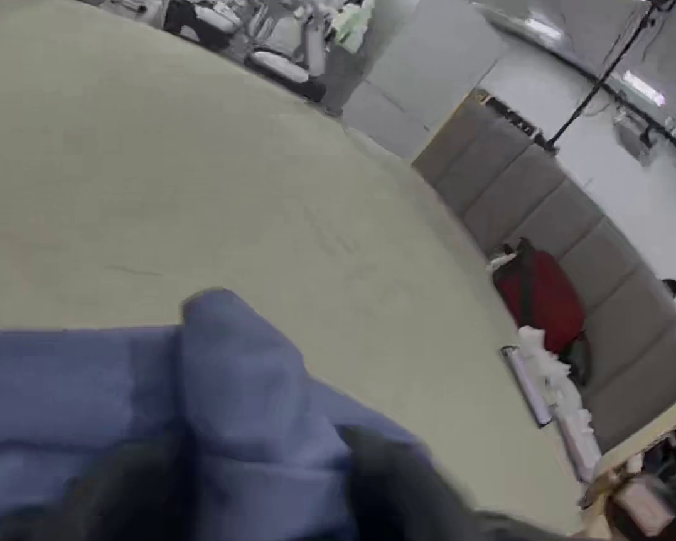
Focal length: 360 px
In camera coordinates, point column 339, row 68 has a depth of 124.1 inches.
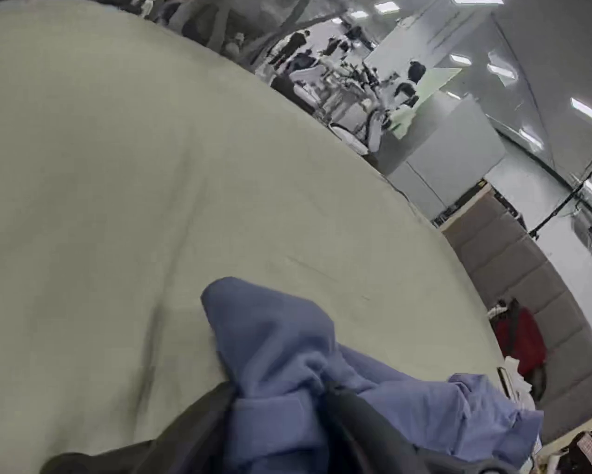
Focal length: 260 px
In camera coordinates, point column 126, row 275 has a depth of 5.0 inches.
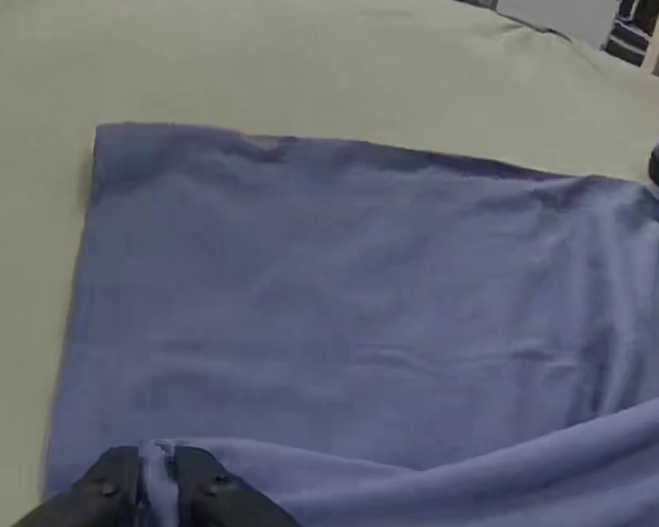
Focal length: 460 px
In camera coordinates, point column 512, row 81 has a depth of 18.6 inches.
